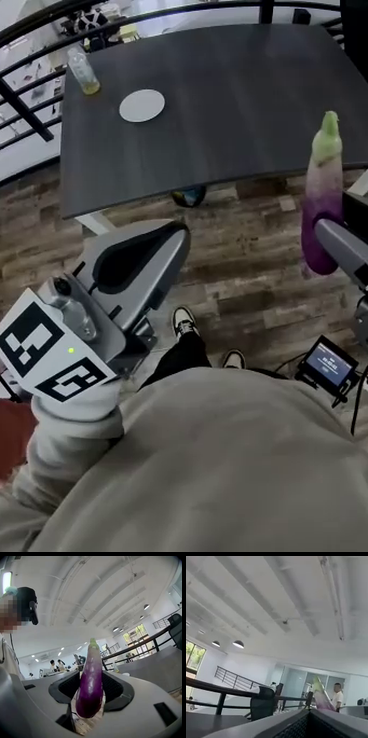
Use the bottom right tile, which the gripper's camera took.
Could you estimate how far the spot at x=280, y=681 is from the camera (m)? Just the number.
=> 5.55
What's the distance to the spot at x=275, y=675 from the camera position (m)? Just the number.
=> 5.49
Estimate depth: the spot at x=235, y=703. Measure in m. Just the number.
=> 2.68
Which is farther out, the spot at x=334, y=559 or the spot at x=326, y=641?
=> spot at x=326, y=641
